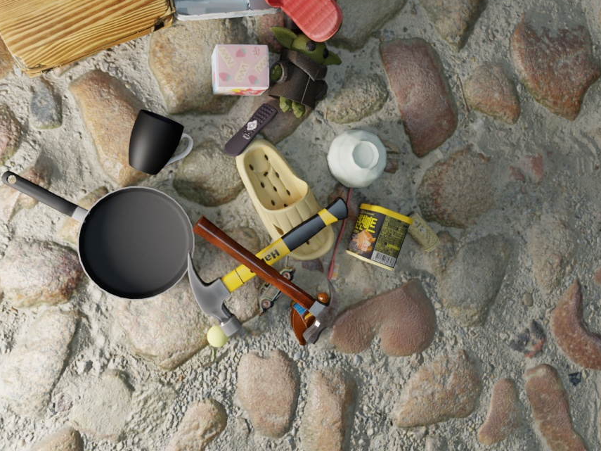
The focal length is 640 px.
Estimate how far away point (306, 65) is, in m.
1.158
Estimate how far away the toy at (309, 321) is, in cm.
123.9
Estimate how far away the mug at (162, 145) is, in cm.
116.4
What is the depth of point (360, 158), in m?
1.207
